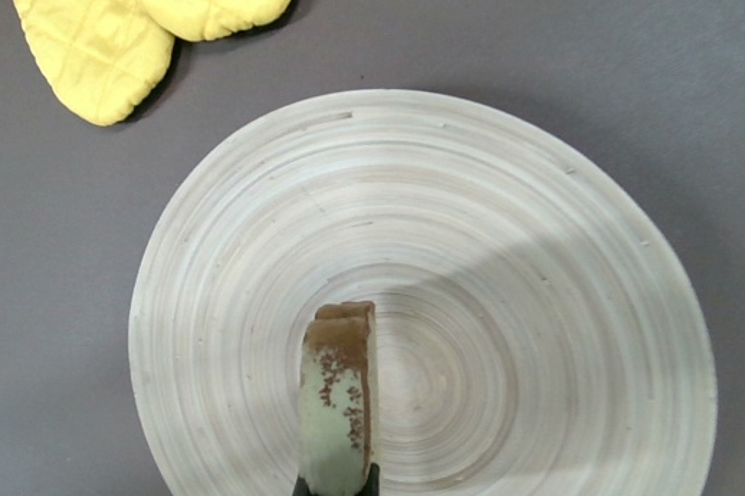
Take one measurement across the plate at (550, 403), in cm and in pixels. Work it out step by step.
Physical span ≈ 29.5 cm
Edge pixels: (134, 297), (714, 374)
Span in the image = √((714 − 134)² + (374 − 297)²) = 585 px
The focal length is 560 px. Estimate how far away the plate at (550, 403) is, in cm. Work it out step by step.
Depth = focal length × physical span ÷ span in the image = 560 × 29.5 ÷ 585 = 28.2 cm
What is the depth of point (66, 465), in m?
0.419
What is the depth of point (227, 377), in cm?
32.7
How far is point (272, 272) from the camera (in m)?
0.306
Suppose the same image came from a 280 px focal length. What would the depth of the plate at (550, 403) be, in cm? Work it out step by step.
Depth = focal length × physical span ÷ span in the image = 280 × 29.5 ÷ 585 = 14.1 cm
